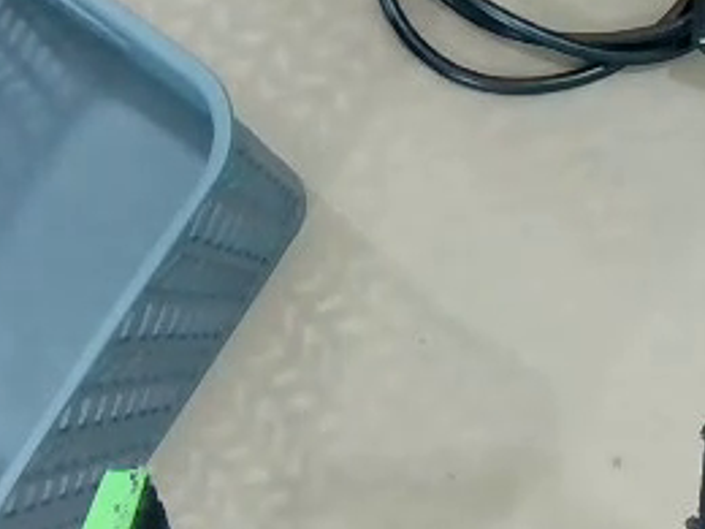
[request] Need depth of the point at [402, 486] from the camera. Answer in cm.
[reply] Approx. 37.1 cm.
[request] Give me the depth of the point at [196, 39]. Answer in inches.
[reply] Approx. 15.8 in.
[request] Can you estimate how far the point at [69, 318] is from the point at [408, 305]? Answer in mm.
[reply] Approx. 142 mm.
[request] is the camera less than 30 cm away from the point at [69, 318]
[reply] No.
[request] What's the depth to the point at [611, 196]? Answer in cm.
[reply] Approx. 36.2 cm.
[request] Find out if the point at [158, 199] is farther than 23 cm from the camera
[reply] Yes.
